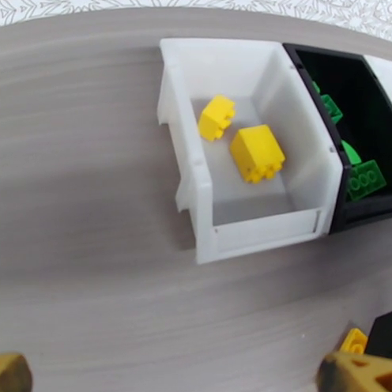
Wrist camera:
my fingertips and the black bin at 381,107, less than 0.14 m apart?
no
